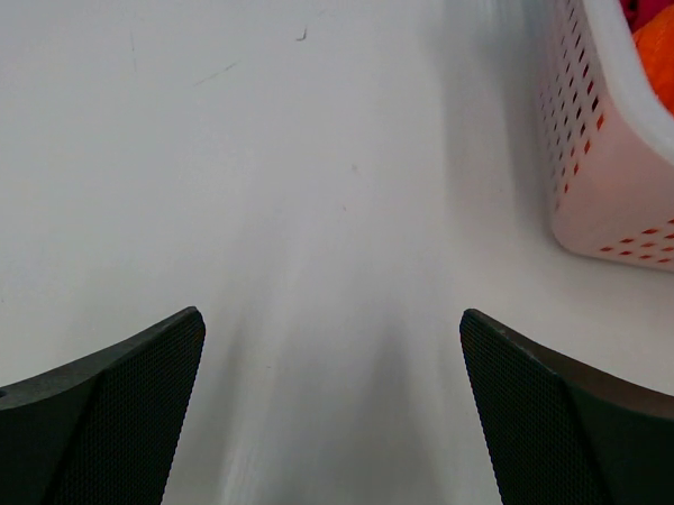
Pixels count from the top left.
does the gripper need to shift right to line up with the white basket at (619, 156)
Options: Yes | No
Yes
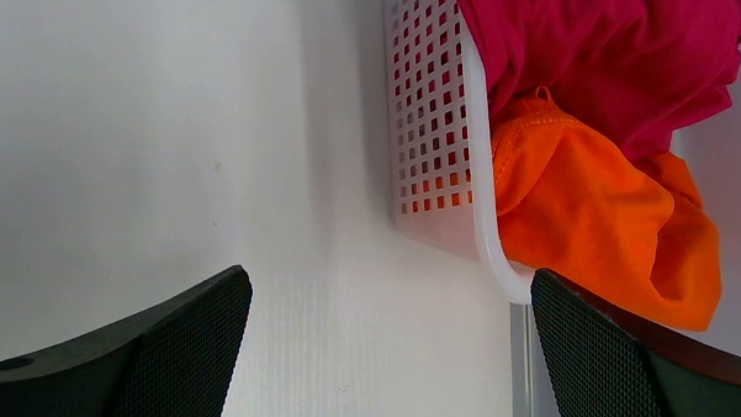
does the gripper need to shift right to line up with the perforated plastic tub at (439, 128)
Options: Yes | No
Yes
